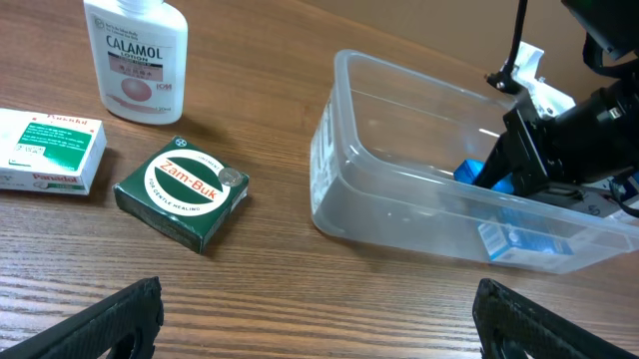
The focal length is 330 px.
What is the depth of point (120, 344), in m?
0.081
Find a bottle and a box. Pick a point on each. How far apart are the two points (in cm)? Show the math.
Bottle: pixel (138, 28), depth ≈ 20.7 cm
Box: pixel (52, 144), depth ≈ 20.0 cm
Gap in the image plane ≈ 9.0 cm
Depth gap = 20.7 − 20.0 = 0.7 cm
Total distance = √(gap in the image plane² + depth gap²) = √(9.0² + 0.7²) = 9.0 cm
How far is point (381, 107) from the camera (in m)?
0.309
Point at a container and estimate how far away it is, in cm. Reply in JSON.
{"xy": [406, 124], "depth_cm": 33.0}
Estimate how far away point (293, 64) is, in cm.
41.3
